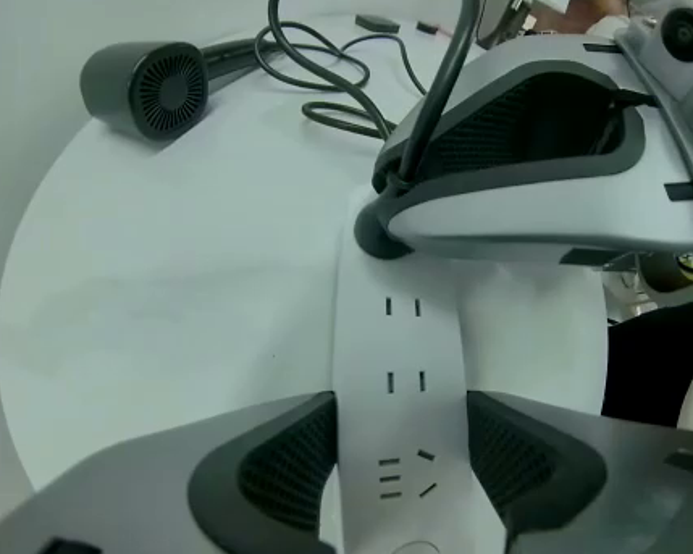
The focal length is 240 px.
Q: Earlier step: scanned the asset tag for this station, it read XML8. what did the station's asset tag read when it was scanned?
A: XML8
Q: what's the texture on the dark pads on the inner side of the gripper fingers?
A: raised grid-like ridges
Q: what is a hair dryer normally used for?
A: It blows warm air to dry and style hair.
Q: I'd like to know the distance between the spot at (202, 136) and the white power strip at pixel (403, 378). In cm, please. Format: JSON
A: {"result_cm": 22.4}
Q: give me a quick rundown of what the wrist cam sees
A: A white power strip lies on a round white table between the gripper's two fingers. Another grey and black gripper reaches in from the upper right next to a dark plug and cord. A dark hair dryer sits at the upper left, with looped cable behind.
